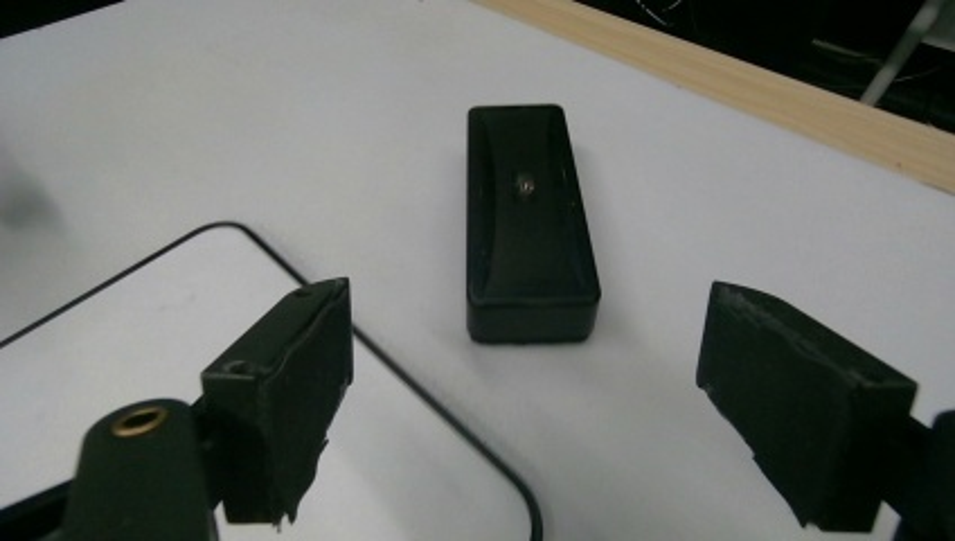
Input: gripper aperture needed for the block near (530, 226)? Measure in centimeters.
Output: Around 4.9 centimeters
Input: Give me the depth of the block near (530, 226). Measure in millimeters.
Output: Around 201 millimeters
